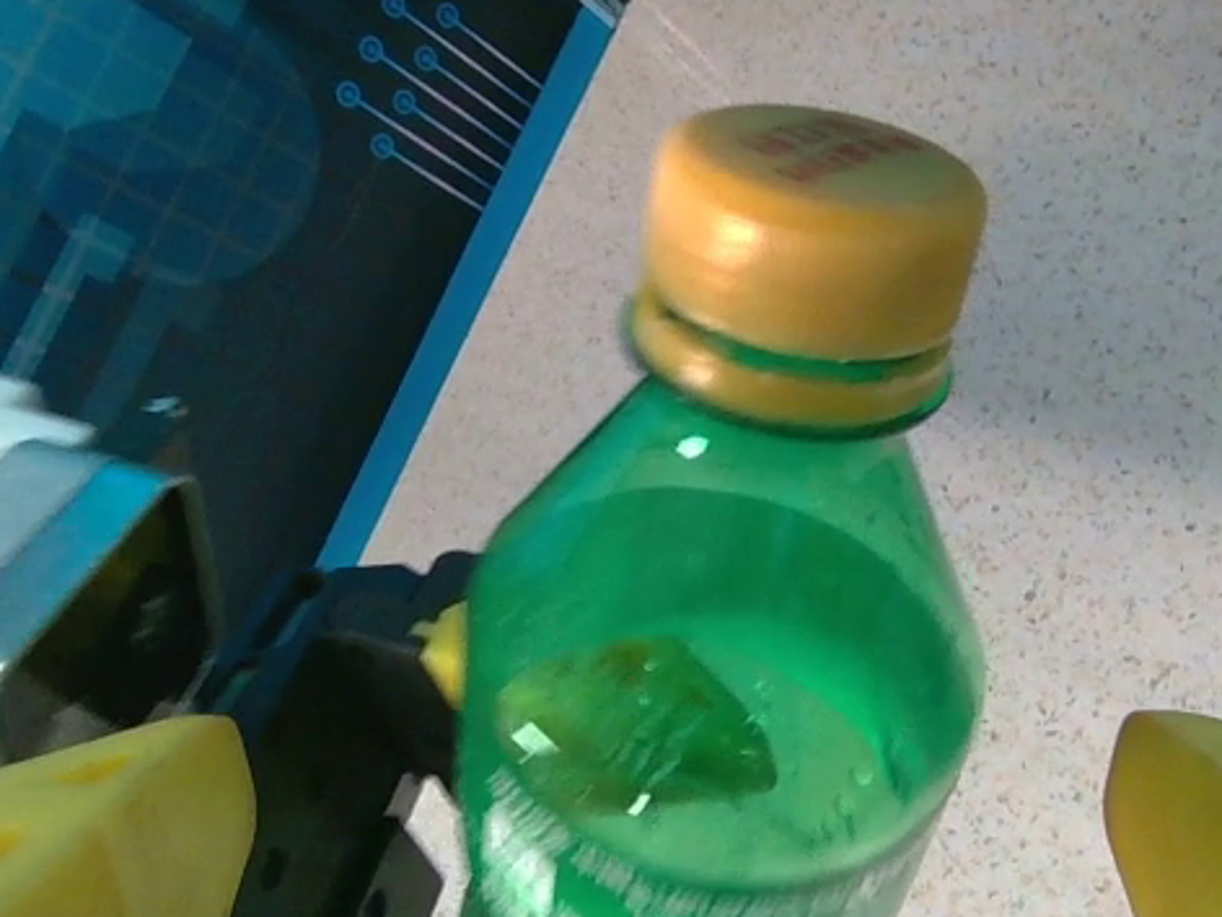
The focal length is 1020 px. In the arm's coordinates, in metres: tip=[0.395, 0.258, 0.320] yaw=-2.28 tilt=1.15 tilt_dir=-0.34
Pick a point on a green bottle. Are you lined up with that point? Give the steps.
Green bottle: pixel (723, 703)
Spot straight below the gripper: (705, 775)
Offset right in the image ≈ 0.003 m
Offset up in the image ≈ 0.006 m
Image right, in the arm's axes = (cos(yaw), sin(yaw)) = (cos(-2.28), sin(-2.28)) = (-0.651, -0.759)
Image up, in the arm's axes = (-sin(yaw), cos(yaw)) = (0.759, -0.651)
Move = offset right · image right + offset up · image up = 0.003 · (-0.651, -0.759) + 0.006 · (0.759, -0.651) = (0.003, -0.006) m
New position = tip + move = (0.395, 0.258) + (0.003, -0.006) = (0.398, 0.252) m
Length of the move = √(0.003² + (-0.006)²) = 0.007 m
Lined up (within 0.02 m)? 0.007 < 0.02, so yes
